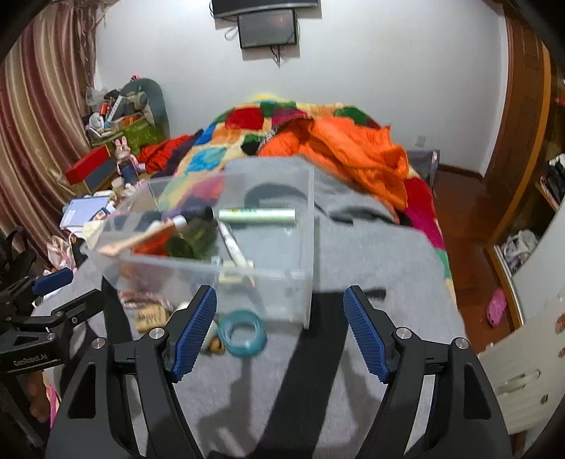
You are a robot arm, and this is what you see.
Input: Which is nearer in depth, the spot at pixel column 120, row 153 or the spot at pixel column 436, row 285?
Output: The spot at pixel column 436, row 285.
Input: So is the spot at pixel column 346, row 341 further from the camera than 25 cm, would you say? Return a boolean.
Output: False
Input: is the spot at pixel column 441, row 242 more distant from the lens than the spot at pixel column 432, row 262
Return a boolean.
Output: True
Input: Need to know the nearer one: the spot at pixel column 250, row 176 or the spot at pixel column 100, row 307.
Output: The spot at pixel column 100, row 307.
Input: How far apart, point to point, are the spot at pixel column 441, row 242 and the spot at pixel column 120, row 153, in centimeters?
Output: About 145.3 cm.
